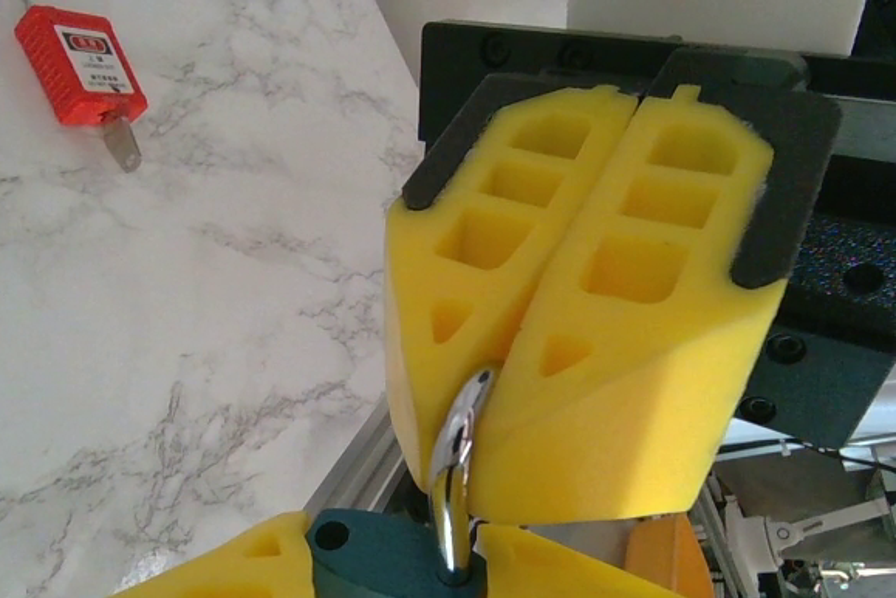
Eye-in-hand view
Query: Subtracting the camera distance of the red key located at column 81, row 64 from that of the blue padlock, is the result positive or negative?
Result: negative
Query: Is the strip of image to the left of the red key located at column 81, row 64 narrower than the strip to its right?
Result: yes
Query: A time-of-flight sensor at the camera times light round trips. Which gives the shorter round trip: the blue padlock or the red key located at column 81, row 64?
Result: the blue padlock
Query: One person says the red key located at column 81, row 64 is left of the blue padlock in the camera view; another says right. Which word did the correct person use: left or right?
Result: left
Query: Sorting by position in the frame with the lowest in the image listed first, which of the red key located at column 81, row 64 or the blue padlock comes first?
Result: the blue padlock
